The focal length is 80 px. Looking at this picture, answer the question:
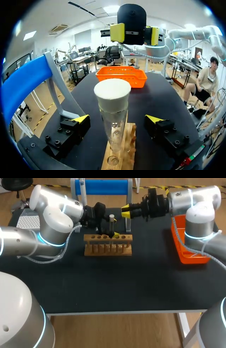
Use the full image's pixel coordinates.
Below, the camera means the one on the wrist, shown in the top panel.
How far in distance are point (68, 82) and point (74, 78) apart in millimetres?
697

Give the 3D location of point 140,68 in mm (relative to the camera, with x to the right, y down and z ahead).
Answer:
(1024, -875, 3049)

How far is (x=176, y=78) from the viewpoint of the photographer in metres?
2.135

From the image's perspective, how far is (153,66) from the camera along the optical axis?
3.367 metres

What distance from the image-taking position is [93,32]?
13.427 feet

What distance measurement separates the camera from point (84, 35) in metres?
4.220

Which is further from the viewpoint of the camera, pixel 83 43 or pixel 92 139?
pixel 83 43

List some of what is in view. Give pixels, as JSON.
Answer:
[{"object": "pale stopper", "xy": [112, 93]}, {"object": "tube", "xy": [115, 129]}]

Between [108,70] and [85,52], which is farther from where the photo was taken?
[85,52]

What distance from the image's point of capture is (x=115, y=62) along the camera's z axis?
364.9 centimetres

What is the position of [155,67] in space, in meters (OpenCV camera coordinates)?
(1.852, -0.991, 3.175)

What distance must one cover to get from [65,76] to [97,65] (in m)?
1.693

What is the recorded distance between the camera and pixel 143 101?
0.337m

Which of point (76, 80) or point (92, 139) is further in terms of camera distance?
point (76, 80)

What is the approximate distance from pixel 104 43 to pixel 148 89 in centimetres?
525.2

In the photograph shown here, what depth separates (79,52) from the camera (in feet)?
15.871

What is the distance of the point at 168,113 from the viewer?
0.257 meters

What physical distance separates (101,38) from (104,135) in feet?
18.392
